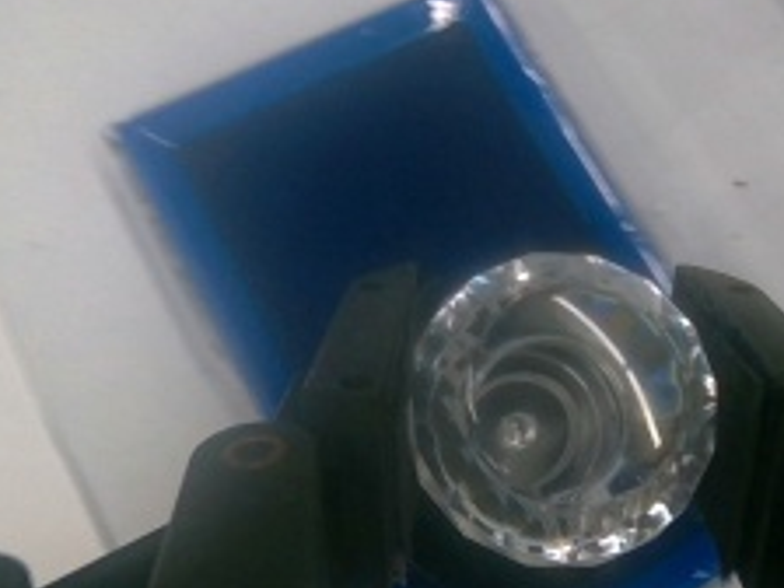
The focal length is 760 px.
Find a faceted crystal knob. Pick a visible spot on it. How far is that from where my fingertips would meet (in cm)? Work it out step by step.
Where the fingertips would meet: at (545, 352), depth ≈ 11.2 cm
Faceted crystal knob: at (561, 386), depth ≈ 8.7 cm
Ahead = object depth - fingertip depth = 8.7 - 11.2 = -2.5 cm
Right of the fingertips ≈ 0.0 cm
Down from the fingertips ≈ 0.3 cm
Straight-line distance = √(ahead² + right² + down²) = √((-2.5)² + 0.0² + 0.3²) = 2.5 cm
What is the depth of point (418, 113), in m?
0.159
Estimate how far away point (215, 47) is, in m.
0.173
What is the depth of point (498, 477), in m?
0.084
